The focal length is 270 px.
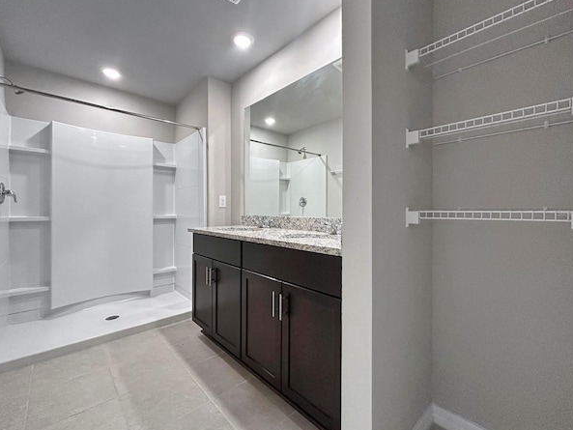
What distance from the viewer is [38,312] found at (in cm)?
243

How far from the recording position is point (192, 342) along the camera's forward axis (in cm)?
206

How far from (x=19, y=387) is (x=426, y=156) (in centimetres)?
253

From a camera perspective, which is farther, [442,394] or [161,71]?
[161,71]

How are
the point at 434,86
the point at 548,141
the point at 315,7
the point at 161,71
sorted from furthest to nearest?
the point at 161,71 → the point at 315,7 → the point at 434,86 → the point at 548,141

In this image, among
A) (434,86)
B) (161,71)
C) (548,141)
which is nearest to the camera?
(548,141)

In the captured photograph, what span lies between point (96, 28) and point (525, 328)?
3091 mm

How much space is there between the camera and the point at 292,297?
1.26 meters

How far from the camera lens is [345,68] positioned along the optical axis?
969mm

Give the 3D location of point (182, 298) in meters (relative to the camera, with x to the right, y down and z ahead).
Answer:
(-1.17, 0.93, 2.97)

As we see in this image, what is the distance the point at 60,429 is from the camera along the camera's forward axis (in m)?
1.24

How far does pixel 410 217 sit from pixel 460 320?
1.84ft

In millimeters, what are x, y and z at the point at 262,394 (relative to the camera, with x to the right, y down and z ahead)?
(-135, 994, 1475)

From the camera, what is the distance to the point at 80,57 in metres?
2.30

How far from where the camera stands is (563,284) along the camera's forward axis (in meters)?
0.95

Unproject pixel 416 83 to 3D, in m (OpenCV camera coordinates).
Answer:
(0.56, -0.57, 1.14)

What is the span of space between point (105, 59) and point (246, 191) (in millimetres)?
1704

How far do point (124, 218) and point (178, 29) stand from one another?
6.36 feet

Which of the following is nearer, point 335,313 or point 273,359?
point 335,313

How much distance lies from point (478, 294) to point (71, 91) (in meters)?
3.72

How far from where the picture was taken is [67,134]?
98.6 inches

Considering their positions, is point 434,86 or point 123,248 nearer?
point 434,86

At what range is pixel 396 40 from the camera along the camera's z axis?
3.30 feet
